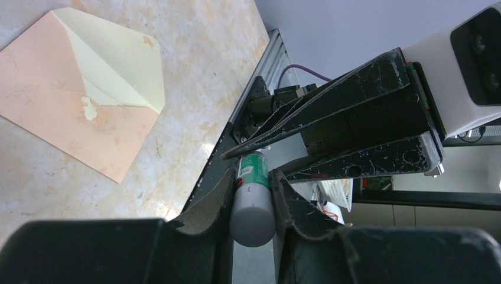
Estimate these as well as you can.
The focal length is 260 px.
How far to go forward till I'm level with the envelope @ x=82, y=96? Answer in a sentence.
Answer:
Looking down the gripper's axis, the fingertips are behind the envelope @ x=82, y=96 by 13.5 cm.
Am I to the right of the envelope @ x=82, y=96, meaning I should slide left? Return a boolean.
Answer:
True
